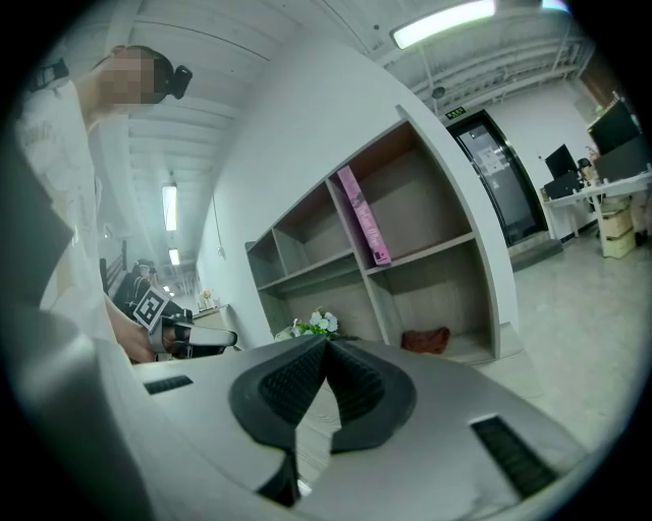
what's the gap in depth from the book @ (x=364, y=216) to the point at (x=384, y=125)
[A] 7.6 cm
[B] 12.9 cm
A
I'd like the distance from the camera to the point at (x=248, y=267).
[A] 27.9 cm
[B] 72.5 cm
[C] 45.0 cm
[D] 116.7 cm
D
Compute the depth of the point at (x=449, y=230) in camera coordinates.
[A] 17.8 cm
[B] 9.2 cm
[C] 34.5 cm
C
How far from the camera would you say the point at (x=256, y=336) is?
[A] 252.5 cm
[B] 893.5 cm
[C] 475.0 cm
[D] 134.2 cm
D
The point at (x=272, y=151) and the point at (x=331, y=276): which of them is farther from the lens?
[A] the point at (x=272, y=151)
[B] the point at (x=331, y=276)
A
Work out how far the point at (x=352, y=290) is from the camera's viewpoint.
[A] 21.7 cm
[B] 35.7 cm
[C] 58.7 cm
C
